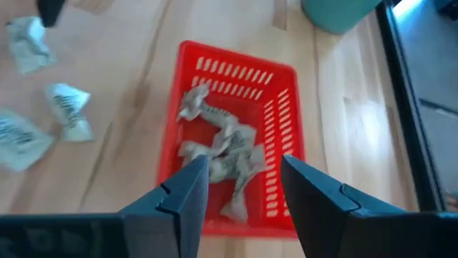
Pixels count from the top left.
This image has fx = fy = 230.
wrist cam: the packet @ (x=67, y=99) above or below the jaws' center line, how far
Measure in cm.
1.0 up
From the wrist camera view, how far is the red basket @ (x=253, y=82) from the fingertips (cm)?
14.3
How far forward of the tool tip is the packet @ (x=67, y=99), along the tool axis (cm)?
9.3
